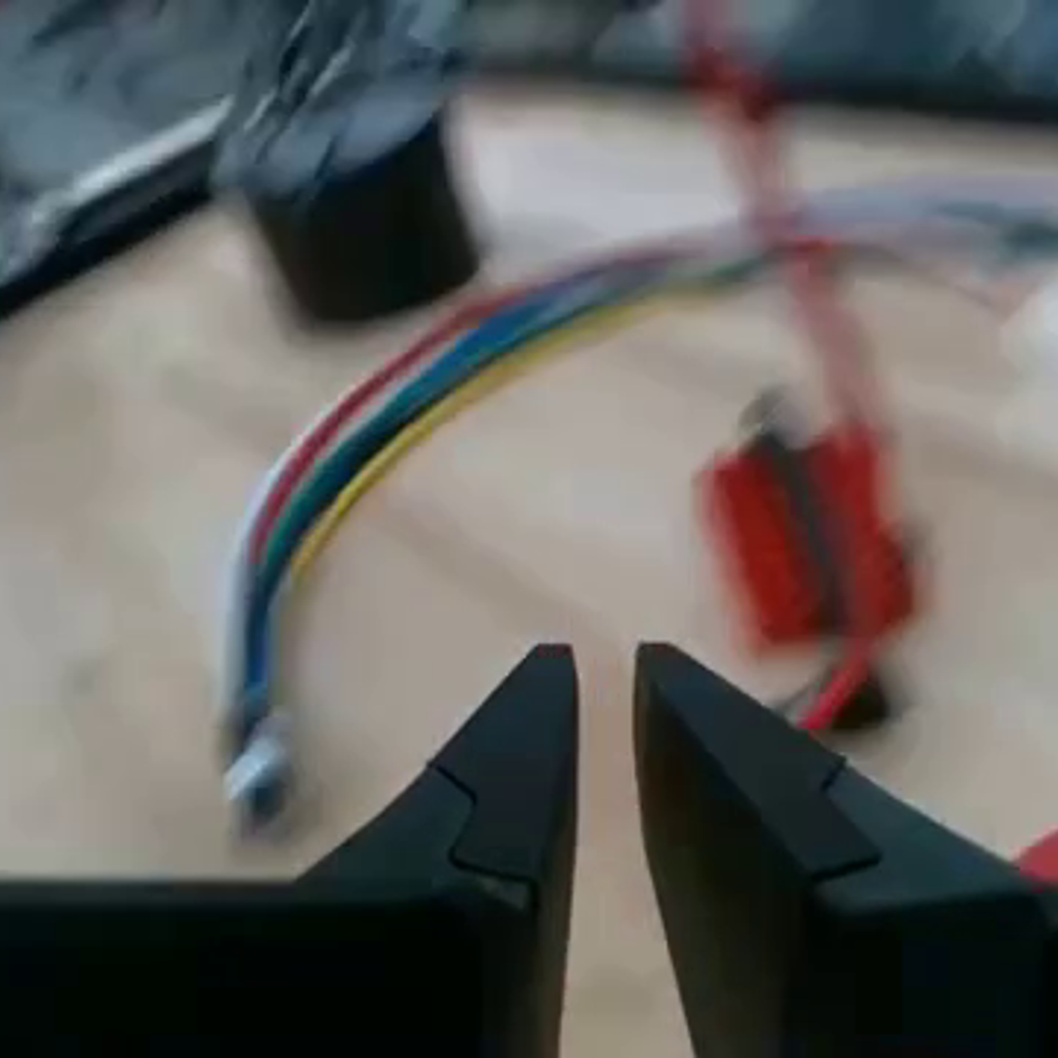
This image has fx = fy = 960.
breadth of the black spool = 3.4 inches
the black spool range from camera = 15.1 inches
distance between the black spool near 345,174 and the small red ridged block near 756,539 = 9.2 inches
